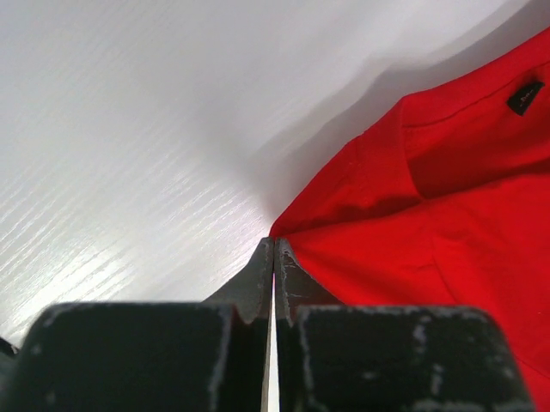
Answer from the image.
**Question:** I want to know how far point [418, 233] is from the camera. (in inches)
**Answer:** approx. 6.9 inches

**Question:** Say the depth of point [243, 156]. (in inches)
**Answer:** approx. 6.6 inches

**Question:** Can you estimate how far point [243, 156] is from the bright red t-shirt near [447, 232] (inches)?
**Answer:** approx. 4.4 inches

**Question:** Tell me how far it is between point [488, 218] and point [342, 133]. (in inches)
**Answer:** approx. 3.5 inches

